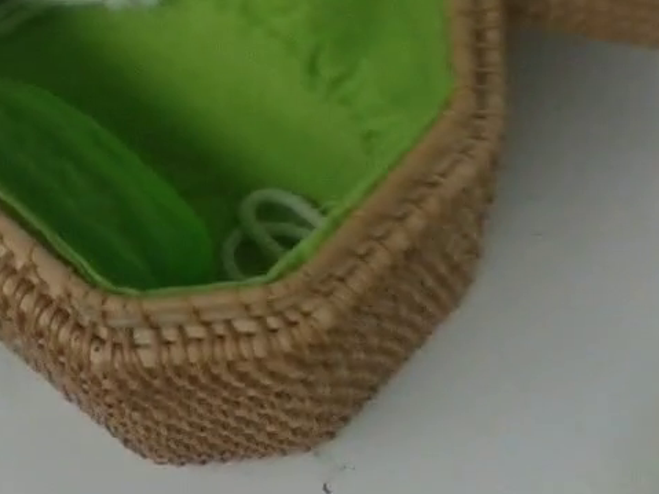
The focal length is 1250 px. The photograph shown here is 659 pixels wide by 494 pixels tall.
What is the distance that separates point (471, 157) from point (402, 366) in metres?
0.10

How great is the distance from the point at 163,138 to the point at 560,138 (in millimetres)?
156

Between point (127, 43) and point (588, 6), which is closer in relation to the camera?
point (588, 6)

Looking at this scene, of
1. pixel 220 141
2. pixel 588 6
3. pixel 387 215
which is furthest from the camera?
pixel 220 141

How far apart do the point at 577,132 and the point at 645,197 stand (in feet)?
0.12

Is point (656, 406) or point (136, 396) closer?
point (136, 396)

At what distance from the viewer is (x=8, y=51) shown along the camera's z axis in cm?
50.1

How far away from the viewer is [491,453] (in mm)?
448

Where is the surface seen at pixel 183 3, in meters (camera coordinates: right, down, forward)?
(-0.057, -0.095, 0.491)

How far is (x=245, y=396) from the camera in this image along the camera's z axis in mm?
359

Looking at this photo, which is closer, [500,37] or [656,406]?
[500,37]

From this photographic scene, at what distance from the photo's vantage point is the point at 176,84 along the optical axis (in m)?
0.49

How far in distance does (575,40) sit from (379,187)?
20.5 centimetres

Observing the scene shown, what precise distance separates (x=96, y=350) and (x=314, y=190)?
0.15 meters

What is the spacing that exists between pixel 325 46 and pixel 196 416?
15.0cm

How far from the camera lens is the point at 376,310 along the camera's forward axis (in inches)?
14.03

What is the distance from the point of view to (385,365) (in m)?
0.41

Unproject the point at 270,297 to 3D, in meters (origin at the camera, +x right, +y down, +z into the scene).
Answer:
(-0.016, 0.014, 0.330)

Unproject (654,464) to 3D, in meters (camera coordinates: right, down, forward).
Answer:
(0.113, 0.076, 0.444)

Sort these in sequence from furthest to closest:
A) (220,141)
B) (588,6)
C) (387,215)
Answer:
(220,141)
(588,6)
(387,215)

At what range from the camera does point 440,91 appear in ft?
1.24

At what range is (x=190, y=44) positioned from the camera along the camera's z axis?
1.612 feet

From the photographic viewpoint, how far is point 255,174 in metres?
0.47
